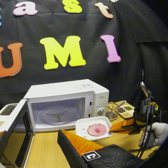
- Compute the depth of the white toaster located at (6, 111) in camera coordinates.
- About 382 mm from the camera.
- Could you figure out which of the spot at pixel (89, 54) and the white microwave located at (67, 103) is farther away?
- The spot at pixel (89, 54) is more distant.
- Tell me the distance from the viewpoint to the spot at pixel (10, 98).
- It's roughly 614 mm from the lens.
